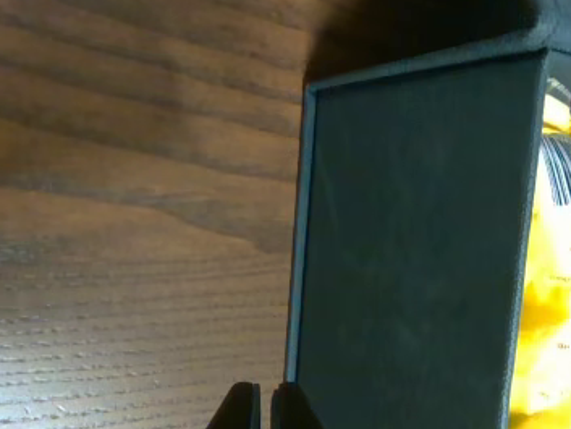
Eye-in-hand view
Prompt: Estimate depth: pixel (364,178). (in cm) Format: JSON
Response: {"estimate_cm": 14.5}

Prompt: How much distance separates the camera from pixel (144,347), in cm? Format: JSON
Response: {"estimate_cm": 15.1}

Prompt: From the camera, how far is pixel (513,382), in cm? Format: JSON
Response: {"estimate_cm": 11.8}

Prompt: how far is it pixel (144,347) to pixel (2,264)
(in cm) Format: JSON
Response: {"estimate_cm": 4.6}

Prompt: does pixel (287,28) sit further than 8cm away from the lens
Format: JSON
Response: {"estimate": true}

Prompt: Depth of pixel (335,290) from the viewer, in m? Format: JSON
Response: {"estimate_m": 0.155}

